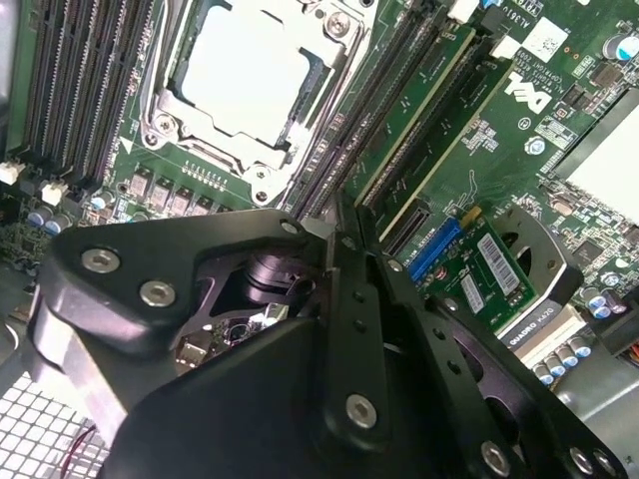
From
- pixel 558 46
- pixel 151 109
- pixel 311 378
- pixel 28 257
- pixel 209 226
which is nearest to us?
pixel 311 378

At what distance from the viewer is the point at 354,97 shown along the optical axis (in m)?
0.163

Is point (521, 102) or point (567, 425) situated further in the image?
point (521, 102)

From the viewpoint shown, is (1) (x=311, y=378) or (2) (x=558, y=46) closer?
(1) (x=311, y=378)

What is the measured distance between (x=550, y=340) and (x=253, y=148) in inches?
7.12

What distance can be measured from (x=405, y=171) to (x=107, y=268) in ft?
0.417

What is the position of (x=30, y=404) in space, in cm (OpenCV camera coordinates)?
(-22.3, 13.0, 30.3)

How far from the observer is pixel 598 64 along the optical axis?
152 millimetres

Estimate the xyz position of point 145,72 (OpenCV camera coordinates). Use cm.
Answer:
(-7.2, -6.9, 16.4)

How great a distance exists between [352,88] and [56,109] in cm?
13.0

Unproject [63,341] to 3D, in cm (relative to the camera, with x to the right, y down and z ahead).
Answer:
(-4.6, 1.9, 7.0)

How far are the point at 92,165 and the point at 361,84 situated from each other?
129 mm

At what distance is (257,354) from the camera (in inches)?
2.96

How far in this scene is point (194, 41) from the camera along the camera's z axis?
0.152 meters

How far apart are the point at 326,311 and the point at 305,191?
10.5cm

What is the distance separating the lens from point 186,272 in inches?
3.18

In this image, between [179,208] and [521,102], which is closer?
[521,102]

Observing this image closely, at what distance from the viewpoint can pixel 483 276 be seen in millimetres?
151

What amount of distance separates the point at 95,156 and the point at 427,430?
0.180 meters

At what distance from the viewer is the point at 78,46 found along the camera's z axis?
0.159 meters

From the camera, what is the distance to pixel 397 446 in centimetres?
6.8

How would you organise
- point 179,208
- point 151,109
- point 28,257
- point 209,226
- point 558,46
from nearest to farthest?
point 209,226, point 558,46, point 151,109, point 179,208, point 28,257

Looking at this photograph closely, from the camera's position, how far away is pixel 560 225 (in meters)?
0.189
